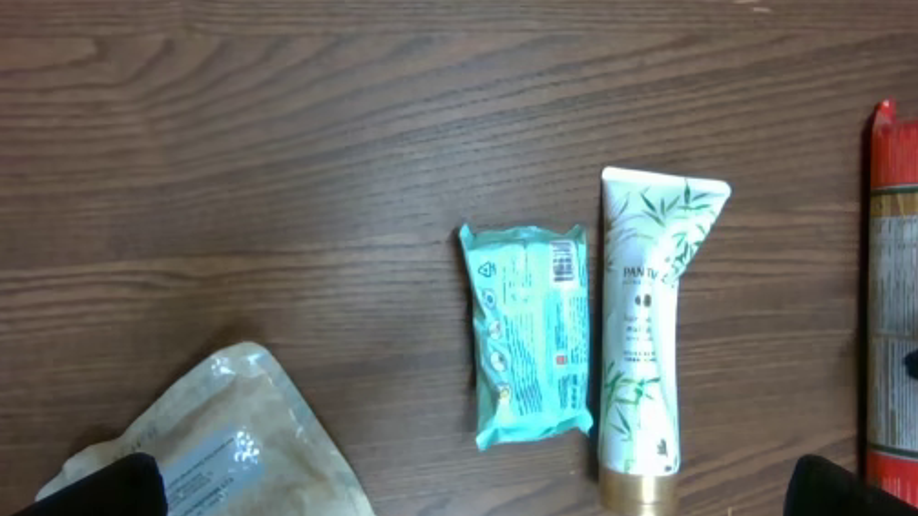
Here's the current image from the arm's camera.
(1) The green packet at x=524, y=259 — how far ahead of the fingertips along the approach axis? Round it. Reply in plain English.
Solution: 10 in ahead.
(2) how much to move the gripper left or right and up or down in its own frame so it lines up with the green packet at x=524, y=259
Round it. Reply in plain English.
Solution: You'd move 1 in right and 3 in down.
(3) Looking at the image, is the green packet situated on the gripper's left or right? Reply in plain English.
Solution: I'm going with right.
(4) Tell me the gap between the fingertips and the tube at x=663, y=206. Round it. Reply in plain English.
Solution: Distance is 12 in.
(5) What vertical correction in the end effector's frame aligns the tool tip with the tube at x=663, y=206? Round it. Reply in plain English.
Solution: Move 2 in down.
